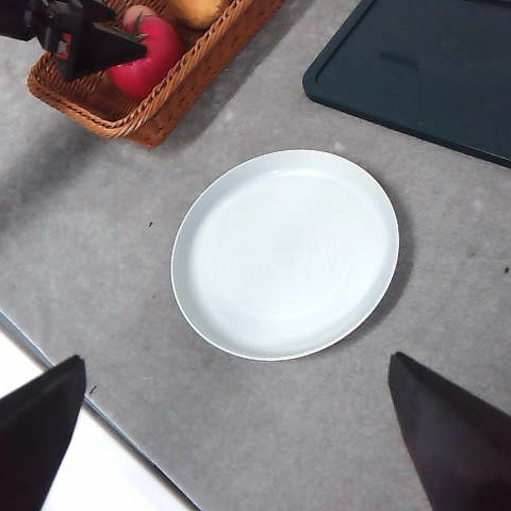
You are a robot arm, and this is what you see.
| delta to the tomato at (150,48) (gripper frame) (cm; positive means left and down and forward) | 8.3, -8.9, 39.9 |
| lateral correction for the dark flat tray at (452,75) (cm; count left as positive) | -18.3 |
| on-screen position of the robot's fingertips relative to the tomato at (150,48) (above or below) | below |
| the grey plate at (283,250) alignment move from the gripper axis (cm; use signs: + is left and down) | -3.8, 6.8 |
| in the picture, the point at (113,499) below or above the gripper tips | below |
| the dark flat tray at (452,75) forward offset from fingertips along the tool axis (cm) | 33.4 |
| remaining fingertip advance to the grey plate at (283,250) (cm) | 26.3 |
